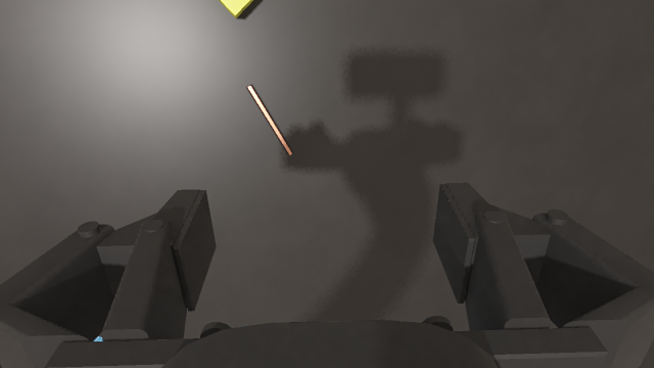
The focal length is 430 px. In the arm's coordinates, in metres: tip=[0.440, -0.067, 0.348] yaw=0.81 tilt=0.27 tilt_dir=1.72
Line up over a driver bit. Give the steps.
Driver bit: pixel (269, 120)
Going straight down, the gripper lands at: (270, 107)
Gap right in the picture ~ -0.002 m
Gap up in the picture ~ -0.011 m
Picture right, in the arm's axes = (cos(yaw), sin(yaw)) = (cos(0.81), sin(0.81)) = (0.689, 0.724)
Picture up, in the arm's axes = (-sin(yaw), cos(yaw)) = (-0.724, 0.689)
Move = gap right * picture right + gap up * picture up = -0.002 * (0.689, 0.724) + (-0.011) * (-0.724, 0.689) = (0.007, -0.009) m
Goal = tip + move = (0.440, -0.067) + (0.007, -0.009) = (0.447, -0.076) m
Length of the move = sqrt(0.007**2 + (-0.009)**2) = 0.011 m
Lined up to begin with (within 0.02 m)? 0.011 < 0.02, so yes
